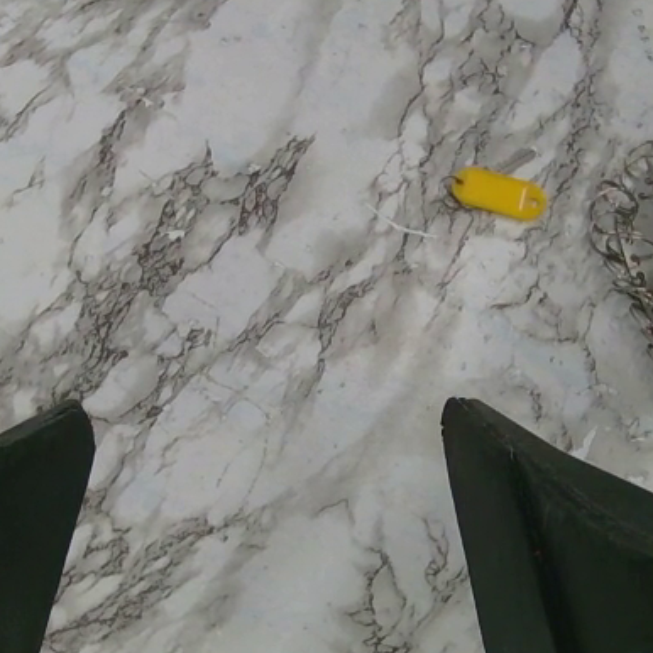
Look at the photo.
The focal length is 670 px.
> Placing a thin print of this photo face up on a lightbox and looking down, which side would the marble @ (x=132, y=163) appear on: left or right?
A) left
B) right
A
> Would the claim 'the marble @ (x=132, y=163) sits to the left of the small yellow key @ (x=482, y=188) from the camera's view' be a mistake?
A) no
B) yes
A
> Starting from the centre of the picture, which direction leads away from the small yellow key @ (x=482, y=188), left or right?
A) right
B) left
B
